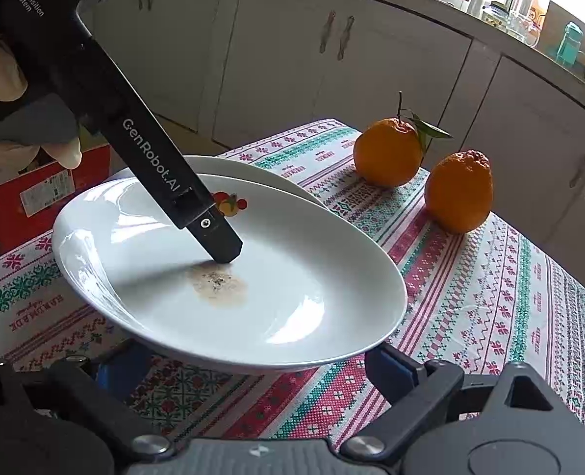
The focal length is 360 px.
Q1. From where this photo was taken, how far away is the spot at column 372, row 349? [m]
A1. approximately 0.126 m

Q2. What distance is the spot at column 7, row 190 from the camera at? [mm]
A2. approximately 553 mm

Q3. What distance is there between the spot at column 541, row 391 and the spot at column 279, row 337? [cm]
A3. approximately 10.1 cm

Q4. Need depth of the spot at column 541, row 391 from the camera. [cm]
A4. approximately 6.9 cm

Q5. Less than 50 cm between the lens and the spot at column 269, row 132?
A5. no

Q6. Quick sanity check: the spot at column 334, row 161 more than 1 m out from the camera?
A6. no

